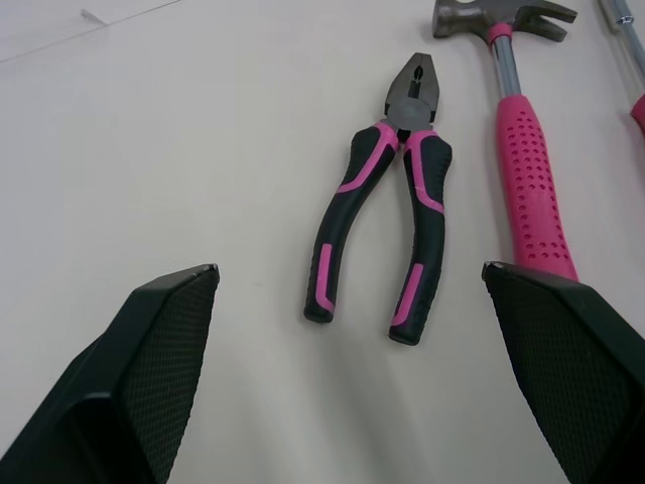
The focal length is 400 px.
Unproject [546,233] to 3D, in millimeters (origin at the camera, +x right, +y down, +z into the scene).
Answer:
(93, -6, 159)

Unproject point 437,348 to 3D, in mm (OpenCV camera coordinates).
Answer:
(48, 40, 159)

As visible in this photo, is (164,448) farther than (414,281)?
No

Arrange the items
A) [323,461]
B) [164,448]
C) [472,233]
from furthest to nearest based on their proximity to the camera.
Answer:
[472,233] > [323,461] > [164,448]

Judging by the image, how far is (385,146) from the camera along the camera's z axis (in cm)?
18.2

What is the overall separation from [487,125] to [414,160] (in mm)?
60

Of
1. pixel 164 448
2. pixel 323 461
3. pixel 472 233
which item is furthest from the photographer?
pixel 472 233

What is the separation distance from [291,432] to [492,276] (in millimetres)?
99

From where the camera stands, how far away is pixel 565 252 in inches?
6.18

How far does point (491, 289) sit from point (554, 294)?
0.085 feet

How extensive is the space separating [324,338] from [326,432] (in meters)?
0.036

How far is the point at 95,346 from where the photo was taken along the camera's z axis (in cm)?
6.2

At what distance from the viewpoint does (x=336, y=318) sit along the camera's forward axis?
17.0 centimetres

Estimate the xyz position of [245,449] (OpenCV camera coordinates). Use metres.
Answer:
(-0.027, 0.076, 0.150)

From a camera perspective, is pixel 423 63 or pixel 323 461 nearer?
pixel 323 461

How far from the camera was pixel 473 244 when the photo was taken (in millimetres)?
178

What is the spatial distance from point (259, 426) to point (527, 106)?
189mm

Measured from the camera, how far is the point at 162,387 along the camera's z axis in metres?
0.068

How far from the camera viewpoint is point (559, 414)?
71 mm

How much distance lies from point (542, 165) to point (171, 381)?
173 mm

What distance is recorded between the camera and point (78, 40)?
10.88 inches

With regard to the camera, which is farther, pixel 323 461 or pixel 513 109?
pixel 513 109

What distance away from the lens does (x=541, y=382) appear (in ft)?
0.249
